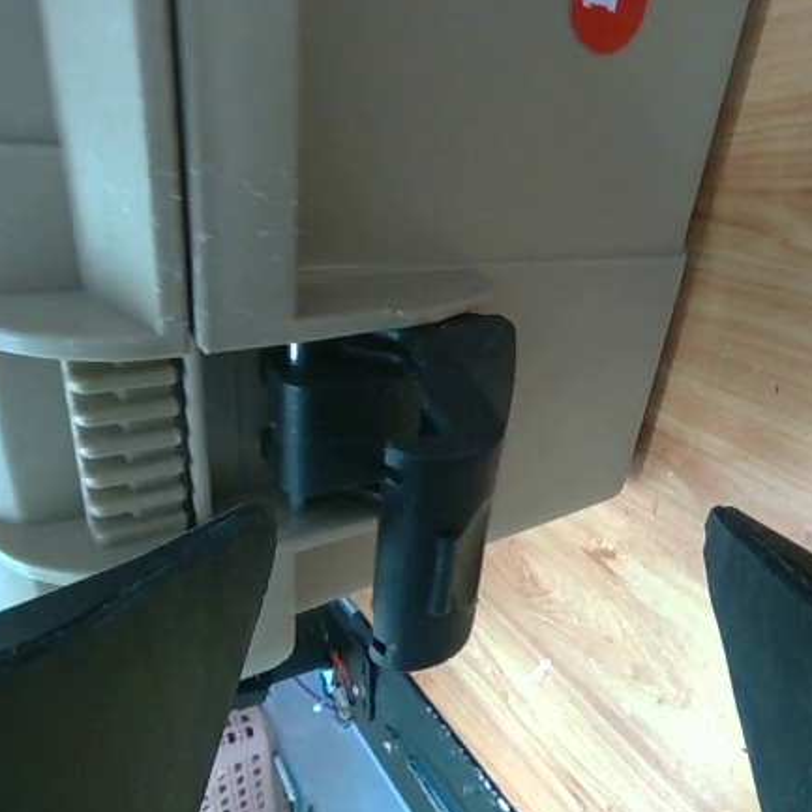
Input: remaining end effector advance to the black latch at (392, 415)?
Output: 30 mm
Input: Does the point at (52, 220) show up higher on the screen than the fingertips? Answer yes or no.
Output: Yes
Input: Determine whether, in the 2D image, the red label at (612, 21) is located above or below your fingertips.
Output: Above
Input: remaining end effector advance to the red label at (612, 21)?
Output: 117 mm
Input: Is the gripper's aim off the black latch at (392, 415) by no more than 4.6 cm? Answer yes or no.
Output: Yes
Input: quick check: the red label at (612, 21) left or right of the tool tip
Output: Right
